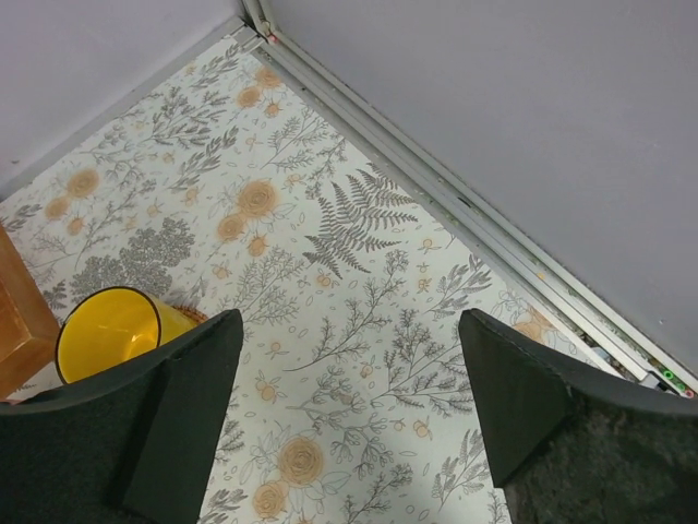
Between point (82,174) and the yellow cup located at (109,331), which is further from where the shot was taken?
Point (82,174)
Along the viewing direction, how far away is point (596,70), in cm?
24.6 centimetres
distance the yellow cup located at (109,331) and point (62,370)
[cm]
5.7 centimetres
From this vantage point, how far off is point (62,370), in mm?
325 millimetres
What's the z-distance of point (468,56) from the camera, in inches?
12.6 inches
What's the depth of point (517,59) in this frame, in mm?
285 millimetres
